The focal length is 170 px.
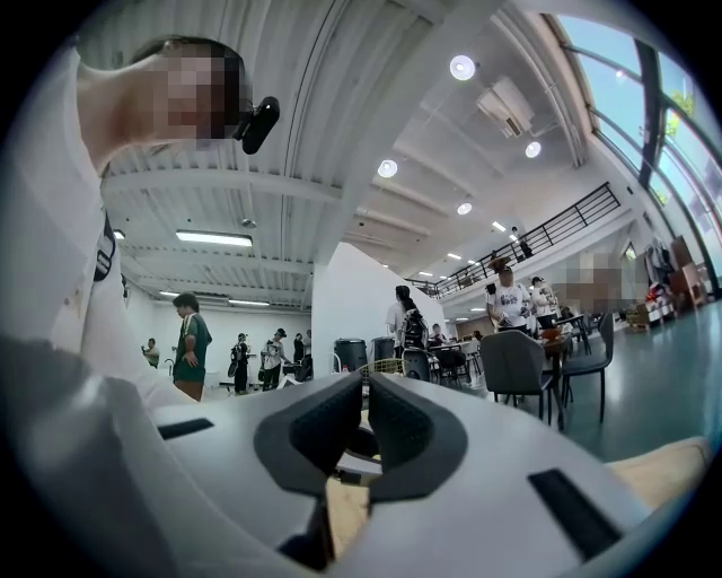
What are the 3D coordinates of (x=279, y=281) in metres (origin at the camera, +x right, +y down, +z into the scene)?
(-2.134, -0.173, 4.026)

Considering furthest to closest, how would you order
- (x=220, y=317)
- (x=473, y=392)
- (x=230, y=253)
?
(x=220, y=317), (x=230, y=253), (x=473, y=392)

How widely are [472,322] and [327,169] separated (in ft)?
23.550

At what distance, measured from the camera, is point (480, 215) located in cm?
537.9

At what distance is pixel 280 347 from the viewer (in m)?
3.378

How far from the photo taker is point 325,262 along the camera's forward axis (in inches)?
121.82

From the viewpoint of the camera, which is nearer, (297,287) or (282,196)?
(282,196)

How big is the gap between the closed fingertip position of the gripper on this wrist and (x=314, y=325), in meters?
2.986

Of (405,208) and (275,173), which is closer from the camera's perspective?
(275,173)

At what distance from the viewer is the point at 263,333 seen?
4.348 metres

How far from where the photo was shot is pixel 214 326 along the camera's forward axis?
391.1 centimetres

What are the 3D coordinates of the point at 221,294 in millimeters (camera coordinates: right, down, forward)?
(-4001, 156, 3974)

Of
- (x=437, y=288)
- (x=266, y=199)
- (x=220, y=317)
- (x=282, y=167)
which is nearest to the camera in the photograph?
(x=282, y=167)

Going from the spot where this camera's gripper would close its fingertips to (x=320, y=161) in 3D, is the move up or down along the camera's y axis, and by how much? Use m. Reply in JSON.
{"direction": "up", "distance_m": 1.398}

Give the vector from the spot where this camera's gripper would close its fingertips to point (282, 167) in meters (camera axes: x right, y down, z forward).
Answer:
(-0.880, -1.371, 1.418)

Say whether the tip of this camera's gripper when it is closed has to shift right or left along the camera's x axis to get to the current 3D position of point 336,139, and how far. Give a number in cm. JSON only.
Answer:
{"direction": "left", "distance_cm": 25.7}

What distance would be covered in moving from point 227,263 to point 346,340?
2862mm

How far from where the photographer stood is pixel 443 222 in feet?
21.760

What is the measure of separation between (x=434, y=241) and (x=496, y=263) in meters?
2.621

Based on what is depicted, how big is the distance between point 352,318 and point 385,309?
964 mm

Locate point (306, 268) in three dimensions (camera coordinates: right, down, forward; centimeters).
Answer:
(-120.6, -42.6, 343.9)

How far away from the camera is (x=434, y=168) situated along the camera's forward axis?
4424 millimetres

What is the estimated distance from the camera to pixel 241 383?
326.9 centimetres

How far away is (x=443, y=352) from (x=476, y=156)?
5620 mm

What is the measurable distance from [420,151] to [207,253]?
5.824 m

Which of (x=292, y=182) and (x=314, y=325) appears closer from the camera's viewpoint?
(x=292, y=182)

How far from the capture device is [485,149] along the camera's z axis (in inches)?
139.52
